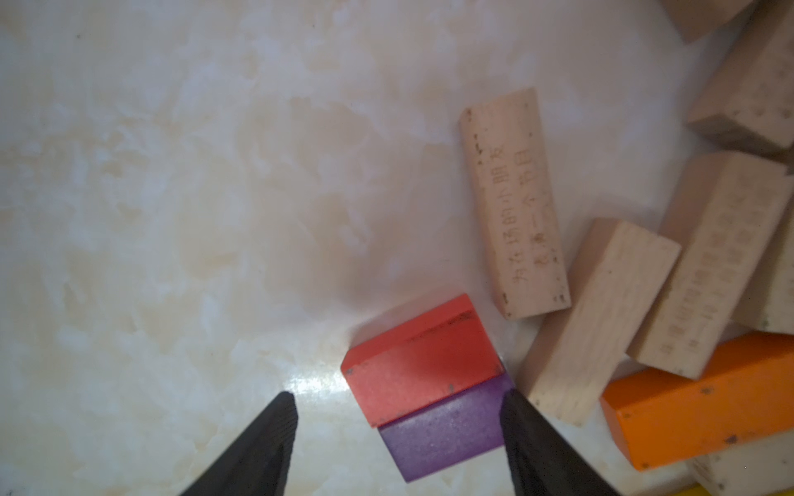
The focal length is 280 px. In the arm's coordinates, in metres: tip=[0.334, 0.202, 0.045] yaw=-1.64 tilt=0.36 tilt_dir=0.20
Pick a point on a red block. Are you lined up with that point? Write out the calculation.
Red block: at (417, 356)
Where the gripper would land: (400, 373)
Offset right in the picture ≈ 0.006 m
Offset up in the picture ≈ 0.007 m
Picture right, in the arm's axes = (cos(yaw), sin(yaw)) = (cos(-1.64), sin(-1.64)) = (-0.069, -0.998)
Picture up, in the arm's axes = (-sin(yaw), cos(yaw)) = (0.998, -0.069)
Move = offset right · picture right + offset up · picture up = 0.006 · (-0.069, -0.998) + 0.007 · (0.998, -0.069) = (0.007, -0.006) m
Goal = tip + move = (0.334, 0.202) + (0.007, -0.006) = (0.341, 0.196) m
Length of the move = √(0.007² + (-0.006)²) = 0.009 m
Lined up (within 0.02 m)? 0.009 < 0.02, so yes
